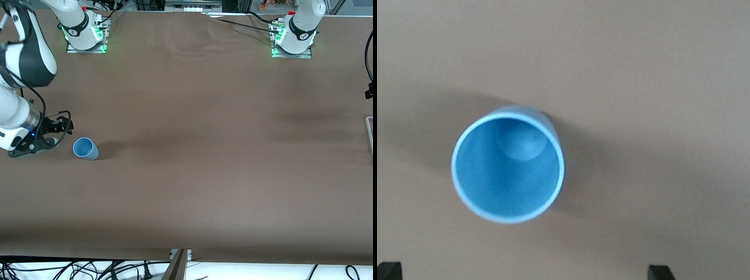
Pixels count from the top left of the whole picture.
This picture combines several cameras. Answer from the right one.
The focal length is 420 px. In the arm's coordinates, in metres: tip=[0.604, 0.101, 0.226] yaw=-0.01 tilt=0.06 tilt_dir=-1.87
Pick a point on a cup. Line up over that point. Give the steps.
Cup: at (509, 164)
Spot straight below the gripper: (546, 144)
Error right in the picture: about -0.034 m
Error up in the picture: about -0.018 m
Picture right, in the arm's axes = (cos(yaw), sin(yaw)) = (cos(-0.01), sin(-0.01)) = (1.000, -0.010)
Picture up, in the arm's axes = (-sin(yaw), cos(yaw)) = (0.010, 1.000)
Move = error right * picture right + error up * picture up = -0.034 * (1.000, -0.010) + (-0.018) * (0.010, 1.000) = (-0.034, -0.018) m
Goal = tip + move = (0.604, 0.101) + (-0.034, -0.018) = (0.570, 0.083) m
Distance to move = sqrt((-0.034)^2 + (-0.018)^2) = 0.038 m
Lined up to begin with (within 0.02 m)? 0.038 >= 0.02, so no
